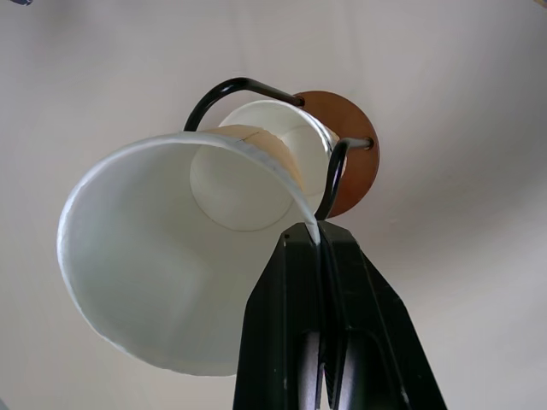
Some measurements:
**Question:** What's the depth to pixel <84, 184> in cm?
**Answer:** About 8.1 cm.

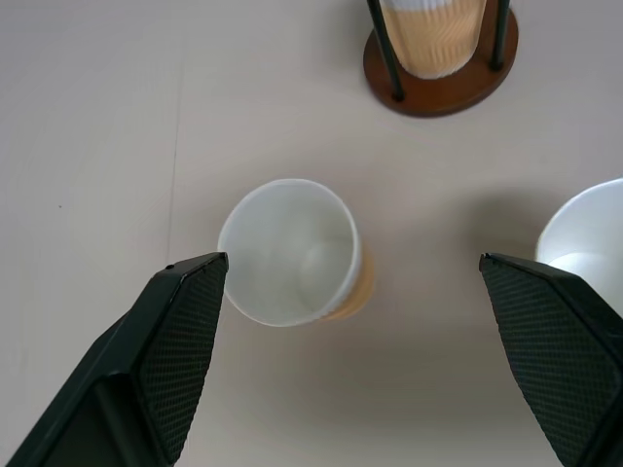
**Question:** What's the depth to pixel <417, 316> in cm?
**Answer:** About 24.1 cm.

